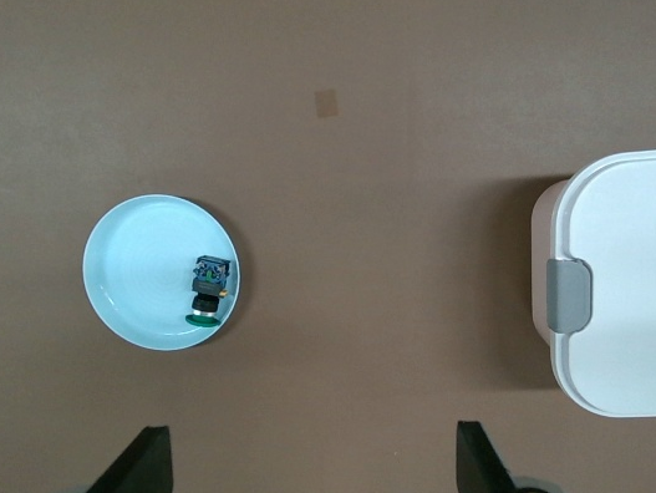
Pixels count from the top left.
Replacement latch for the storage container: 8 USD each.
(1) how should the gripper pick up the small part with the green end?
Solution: Grip it gently around its body and lift straight up so it doesn't drag the dish.
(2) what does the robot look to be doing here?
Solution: probably picking or placing a small part
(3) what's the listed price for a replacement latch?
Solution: 8 USD each
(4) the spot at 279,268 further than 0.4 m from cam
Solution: Yes
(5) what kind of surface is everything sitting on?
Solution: plain brown, smooth-looking surface
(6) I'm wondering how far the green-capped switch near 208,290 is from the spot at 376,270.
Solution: 0.196 m
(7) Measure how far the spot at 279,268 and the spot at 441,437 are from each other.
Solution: 0.292 m
